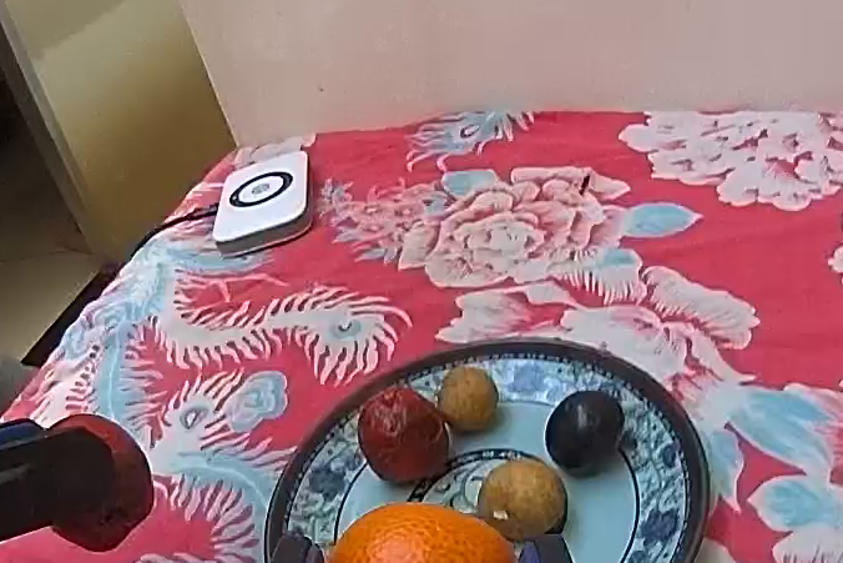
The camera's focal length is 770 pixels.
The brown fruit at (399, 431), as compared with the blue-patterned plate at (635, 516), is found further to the left in the image.
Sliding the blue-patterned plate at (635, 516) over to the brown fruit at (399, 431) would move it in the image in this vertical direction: up.
